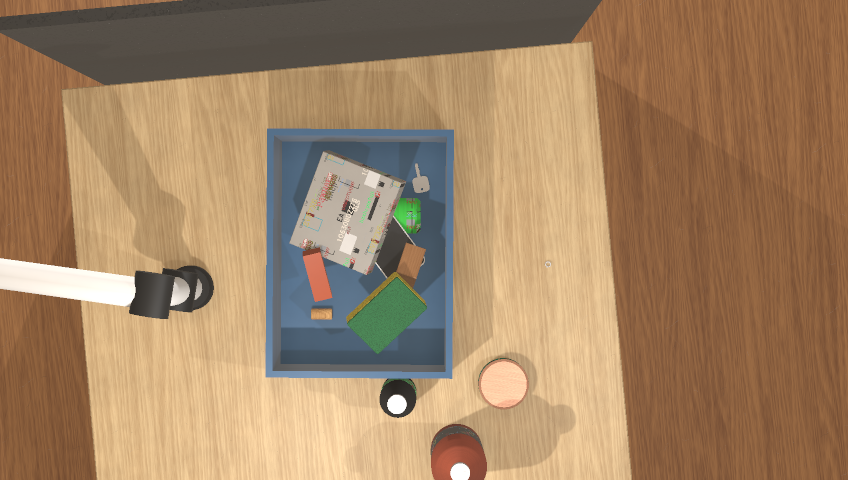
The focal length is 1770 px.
Depth to the key @ <420, 182>, please.
(a) 3.01 m
(b) 1.44 m
=> a
What's the distance between the block @ <317, 274> and the bottle @ <457, 454>?
(a) 0.23 m
(b) 0.38 m
=> b
What's the z-distance of the block @ <317, 274> from the camera?
(a) 1.79 m
(b) 2.88 m
=> b
I'm trying to tell which is farther from the camera, pixel <212, 314> or pixel <632, 83>.
(a) pixel <632, 83>
(b) pixel <212, 314>
=> a
